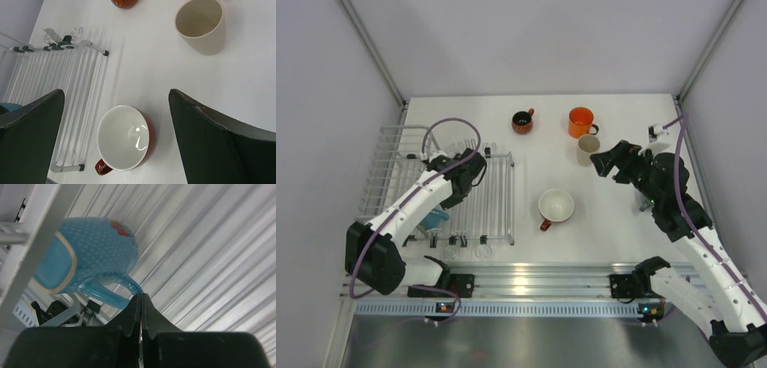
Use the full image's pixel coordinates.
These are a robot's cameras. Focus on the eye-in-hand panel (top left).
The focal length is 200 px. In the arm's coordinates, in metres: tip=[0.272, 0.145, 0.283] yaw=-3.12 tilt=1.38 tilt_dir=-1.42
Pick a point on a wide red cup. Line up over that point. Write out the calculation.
Wide red cup: at (123, 138)
Where the gripper would land: (198, 133)
Error right in the picture ≈ -0.147 m
Error up in the picture ≈ -0.001 m
Picture right, in the arm's axes = (cos(yaw), sin(yaw)) = (cos(-3.12), sin(-3.12)) = (-1.000, -0.022)
Picture up, in the arm's axes = (-sin(yaw), cos(yaw)) = (0.022, -1.000)
Move = error right × picture right + error up × picture up = -0.147 × (-1.000, -0.022) + (-0.001) × (0.022, -1.000) = (0.147, 0.004) m
Target = tip + move = (0.272, 0.145) + (0.147, 0.004) = (0.419, 0.149) m
Distance to move = √(0.147² + 0.004²) = 0.147 m
Lined up before the move (within 0.02 m)? 0.147 ≥ 0.02, so no
